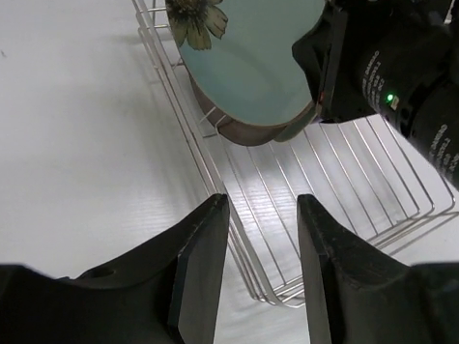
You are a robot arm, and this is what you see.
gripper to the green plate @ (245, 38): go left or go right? left
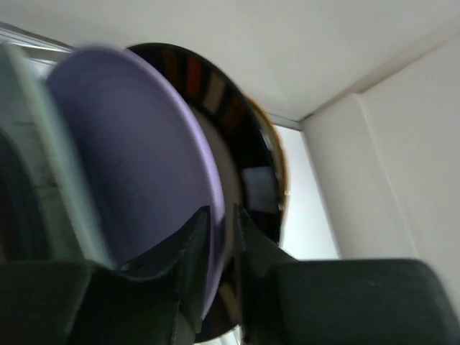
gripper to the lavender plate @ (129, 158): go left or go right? left
